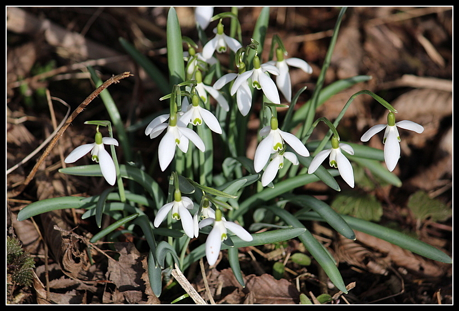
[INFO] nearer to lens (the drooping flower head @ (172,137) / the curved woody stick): drooping flower head
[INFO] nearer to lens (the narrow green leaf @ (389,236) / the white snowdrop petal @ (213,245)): white snowdrop petal
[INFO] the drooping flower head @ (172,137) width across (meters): 0.035
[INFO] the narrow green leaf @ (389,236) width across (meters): 0.009
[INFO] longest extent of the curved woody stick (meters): 0.114
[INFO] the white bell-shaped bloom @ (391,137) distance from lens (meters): 0.345
